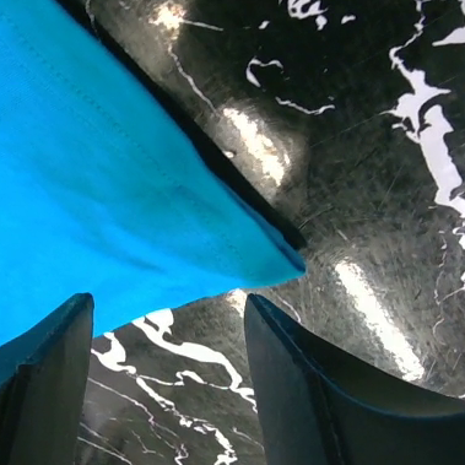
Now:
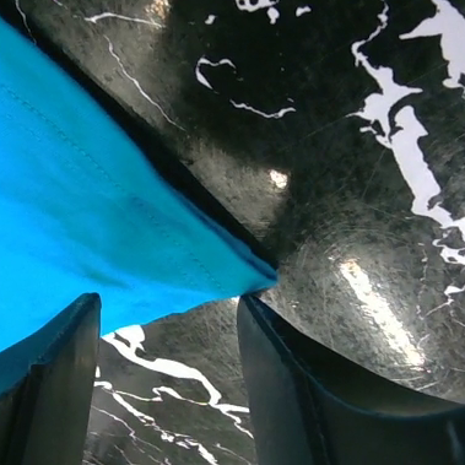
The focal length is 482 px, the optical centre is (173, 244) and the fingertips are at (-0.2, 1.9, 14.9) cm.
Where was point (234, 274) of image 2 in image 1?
[265, 260]
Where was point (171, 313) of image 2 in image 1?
[202, 297]
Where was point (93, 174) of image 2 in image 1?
[143, 164]
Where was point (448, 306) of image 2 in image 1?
[463, 291]
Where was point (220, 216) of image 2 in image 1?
[258, 204]
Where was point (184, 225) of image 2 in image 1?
[224, 212]
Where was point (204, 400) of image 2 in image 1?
[225, 384]
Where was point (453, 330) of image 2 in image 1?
out of view
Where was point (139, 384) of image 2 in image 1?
[163, 368]
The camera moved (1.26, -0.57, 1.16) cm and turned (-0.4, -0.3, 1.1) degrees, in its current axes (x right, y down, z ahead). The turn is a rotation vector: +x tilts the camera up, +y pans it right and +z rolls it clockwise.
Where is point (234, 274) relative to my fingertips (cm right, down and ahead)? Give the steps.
Same point in image 1: (265, 260)
Lens distortion: small
With the camera's turn undone = (265, 260) rotated by (0.4, 0.3, -1.1) degrees = (268, 255)
Parallax in x = 268 - 234 = 34 px
Pixels from centre = 268 - 173 = 95 px
Depth = (focal length × move right - pixels from centre × move ahead) / parallax = (482 × 1.26 - 95 × 1.16) / 34 = (607.32 - 110.2) / 34 = 497.12 / 34 = 14.6 cm
Right of the camera = (x - centre x) × depth / focal length = (234 - 173) × 14.6 / 482 = 1.8 cm
Down from the camera = (y - centre y) × depth / focal length = (274 - 244) × 14.6 / 482 = 0.9 cm
Offset = (right, down, depth) - fingertips = (1.8, 0.9, 14.6) - (-0.2, 1.9, 14.9) = (2.0, -1.0, -0.3) cm
Between the fingers? maybe
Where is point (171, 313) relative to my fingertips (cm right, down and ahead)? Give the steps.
Same point in image 1: (202, 297)
Lens distortion: small
With the camera's turn undone = (202, 297) rotated by (0.4, 0.3, -1.1) degrees = (205, 293)
Parallax in x = 205 - 171 = 34 px
Pixels from centre = 205 - 173 = 32 px
Depth = (focal length × move right - pixels from centre × move ahead) / parallax = (482 × 1.26 - 32 × 1.16) / 34 = (607.32 - 37.12) / 34 = 570.2 / 34 = 16.8 cm
Right of the camera = (x - centre x) × depth / focal length = (171 - 173) × 16.8 / 482 = -0.1 cm
Down from the camera = (y - centre y) × depth / focal length = (313 - 244) × 16.8 / 482 = 2.4 cm
Offset = (right, down, depth) - fingertips = (-0.1, 2.4, 16.8) - (-0.2, 1.9, 14.9) = (0.1, 0.5, 1.9) cm
Between the fingers? maybe
